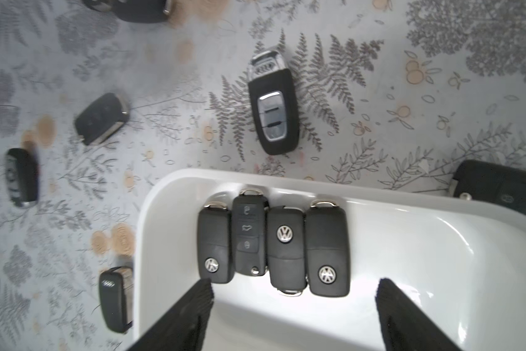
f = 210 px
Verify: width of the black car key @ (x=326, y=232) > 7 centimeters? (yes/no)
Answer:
No.
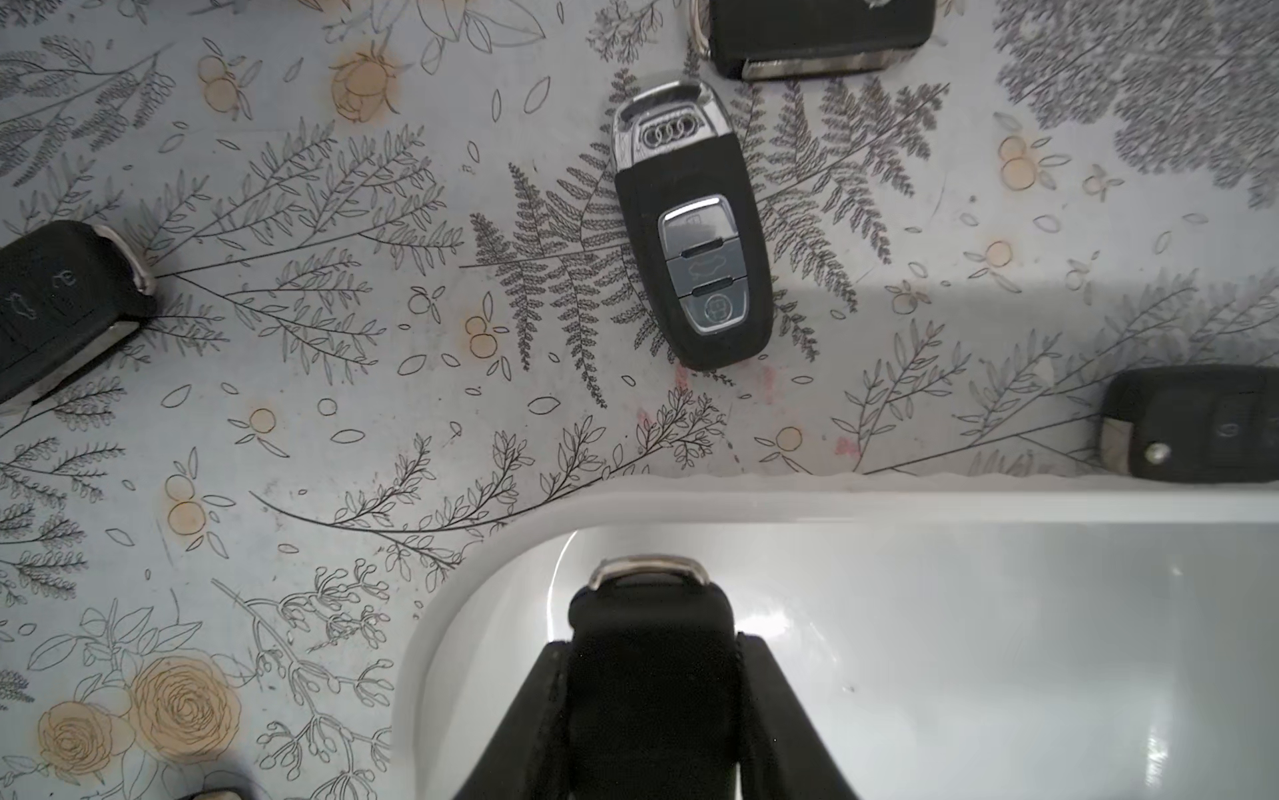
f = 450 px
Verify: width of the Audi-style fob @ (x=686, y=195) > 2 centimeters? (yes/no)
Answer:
Yes.
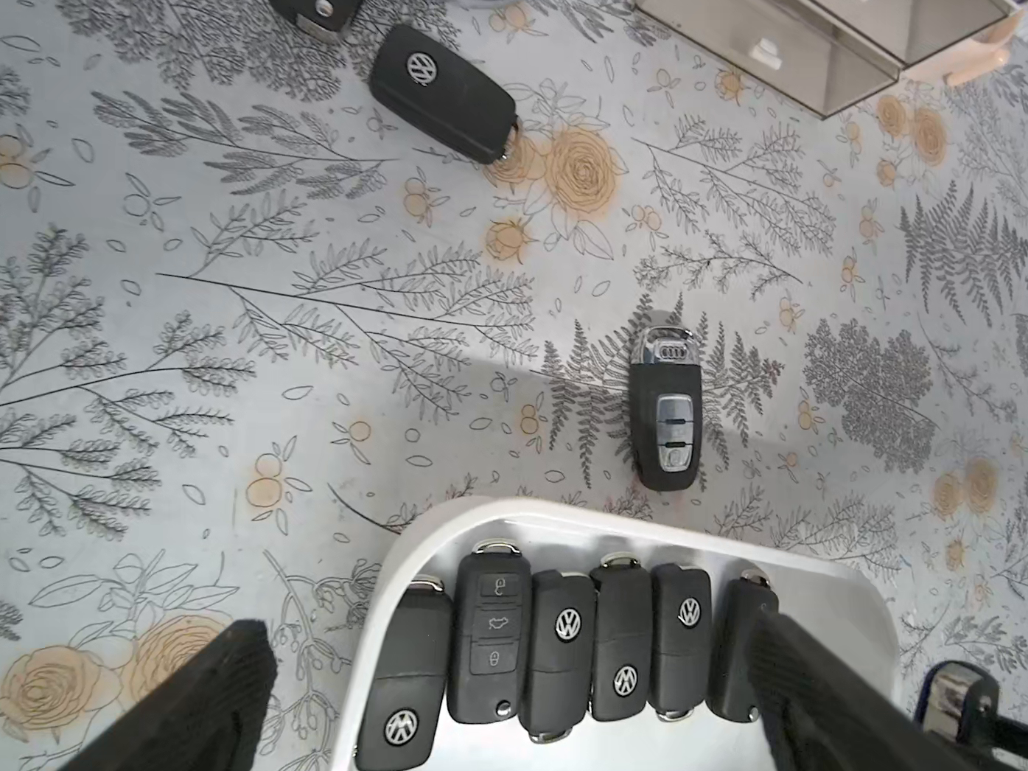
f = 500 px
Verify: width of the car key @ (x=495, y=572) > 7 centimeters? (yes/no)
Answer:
No.
